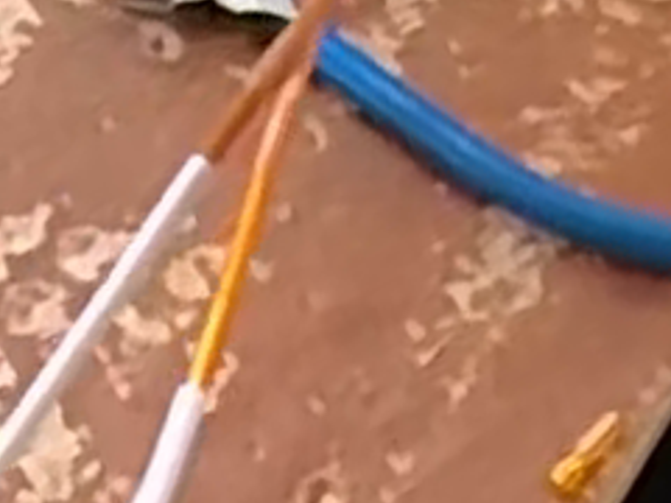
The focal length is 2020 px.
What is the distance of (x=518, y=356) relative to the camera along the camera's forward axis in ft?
1.354

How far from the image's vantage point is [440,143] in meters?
0.428

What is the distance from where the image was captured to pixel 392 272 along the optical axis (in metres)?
0.423

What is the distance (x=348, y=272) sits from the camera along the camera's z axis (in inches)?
16.60

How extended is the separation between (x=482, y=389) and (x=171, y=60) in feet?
0.344

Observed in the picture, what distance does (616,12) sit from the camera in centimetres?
45.2

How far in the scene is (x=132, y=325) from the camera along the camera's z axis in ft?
1.374

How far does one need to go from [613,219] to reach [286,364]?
7.4 cm

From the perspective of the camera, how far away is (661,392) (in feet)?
1.343

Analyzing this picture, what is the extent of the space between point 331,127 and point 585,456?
0.303 ft

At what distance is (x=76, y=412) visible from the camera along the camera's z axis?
1.349ft

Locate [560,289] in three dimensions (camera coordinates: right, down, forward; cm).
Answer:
(4.7, 0.8, 41.9)

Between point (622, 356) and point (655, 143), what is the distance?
52 mm

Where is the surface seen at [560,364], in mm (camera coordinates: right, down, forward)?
(46, 23, 412)

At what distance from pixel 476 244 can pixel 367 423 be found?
0.154 ft

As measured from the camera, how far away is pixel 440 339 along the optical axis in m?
0.416

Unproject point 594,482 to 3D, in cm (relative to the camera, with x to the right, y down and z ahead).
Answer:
(5.1, 4.6, 39.9)

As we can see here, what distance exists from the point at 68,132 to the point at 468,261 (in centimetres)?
9.3
